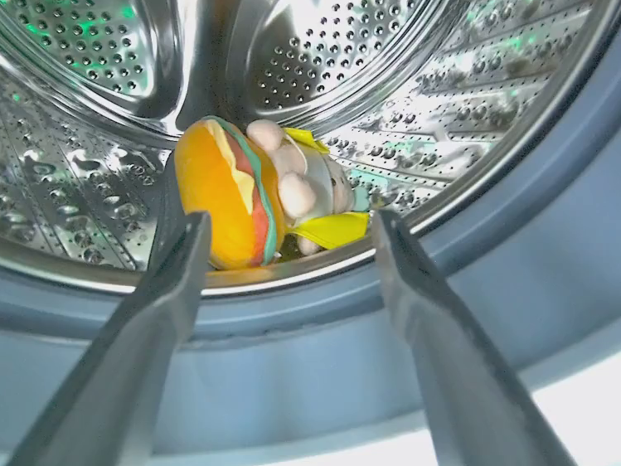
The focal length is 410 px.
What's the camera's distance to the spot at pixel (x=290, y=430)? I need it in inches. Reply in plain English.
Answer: The z-distance from the camera to the spot at pixel (x=290, y=430) is 7 in.
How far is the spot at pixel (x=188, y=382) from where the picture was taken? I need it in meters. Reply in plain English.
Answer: The depth of the spot at pixel (x=188, y=382) is 0.18 m.
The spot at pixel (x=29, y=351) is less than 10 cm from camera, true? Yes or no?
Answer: no
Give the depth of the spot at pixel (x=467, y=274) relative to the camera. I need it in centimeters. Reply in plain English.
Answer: The spot at pixel (x=467, y=274) is at a depth of 18 cm.
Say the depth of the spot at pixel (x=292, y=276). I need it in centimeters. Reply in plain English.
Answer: The spot at pixel (x=292, y=276) is at a depth of 22 cm.
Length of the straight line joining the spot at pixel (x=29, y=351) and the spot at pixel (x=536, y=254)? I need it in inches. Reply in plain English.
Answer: The distance of the spot at pixel (x=29, y=351) from the spot at pixel (x=536, y=254) is about 8 in.
